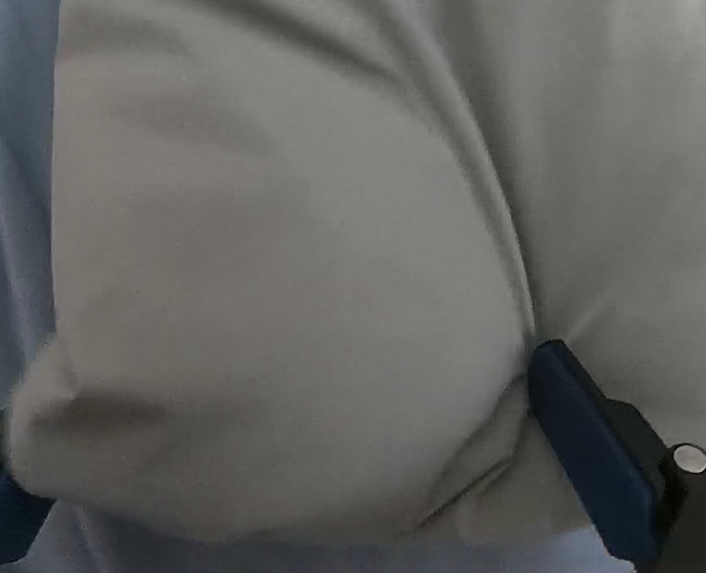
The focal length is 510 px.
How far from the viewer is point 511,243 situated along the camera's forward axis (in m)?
0.109

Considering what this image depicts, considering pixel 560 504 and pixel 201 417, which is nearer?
pixel 201 417

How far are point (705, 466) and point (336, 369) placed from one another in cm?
6.6

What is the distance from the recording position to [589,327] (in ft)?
0.364

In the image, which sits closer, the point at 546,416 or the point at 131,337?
the point at 131,337

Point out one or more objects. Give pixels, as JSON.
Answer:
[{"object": "puffy off-white padded jacket", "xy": [395, 97]}]

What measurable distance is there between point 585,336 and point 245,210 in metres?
0.082

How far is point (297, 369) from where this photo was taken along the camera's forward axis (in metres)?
0.079

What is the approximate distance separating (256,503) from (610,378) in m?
0.081

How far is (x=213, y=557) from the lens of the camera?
0.360 feet

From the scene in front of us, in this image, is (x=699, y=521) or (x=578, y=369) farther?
(x=578, y=369)

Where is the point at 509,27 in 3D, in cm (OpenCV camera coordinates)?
(4.0, -6.2, 11.0)

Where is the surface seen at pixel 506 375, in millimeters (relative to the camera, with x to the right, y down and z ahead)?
(33, 19, 105)

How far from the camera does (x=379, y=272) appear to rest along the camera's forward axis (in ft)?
0.280

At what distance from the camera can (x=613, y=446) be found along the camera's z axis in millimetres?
79

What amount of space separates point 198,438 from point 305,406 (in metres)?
0.018

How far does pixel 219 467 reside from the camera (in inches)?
3.06

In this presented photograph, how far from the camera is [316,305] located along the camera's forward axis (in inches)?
3.17
